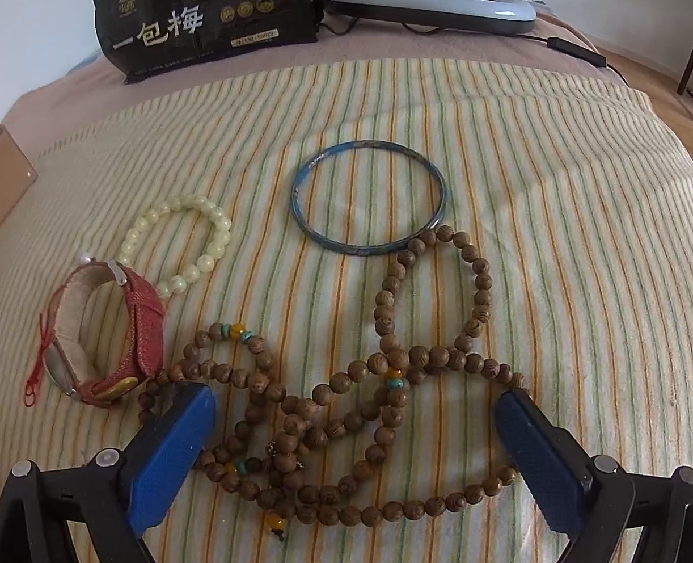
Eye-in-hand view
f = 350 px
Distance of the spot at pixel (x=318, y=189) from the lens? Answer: I'd estimate 15.8 centimeters.
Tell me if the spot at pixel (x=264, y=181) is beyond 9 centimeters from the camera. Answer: Yes.
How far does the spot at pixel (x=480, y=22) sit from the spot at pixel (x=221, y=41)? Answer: 24.9 centimeters
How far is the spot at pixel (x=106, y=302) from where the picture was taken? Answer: That's 14.0 centimeters.
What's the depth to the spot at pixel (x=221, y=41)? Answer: It's 26.4 centimeters away.
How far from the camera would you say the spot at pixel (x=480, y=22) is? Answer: It's 24.5 centimeters away.
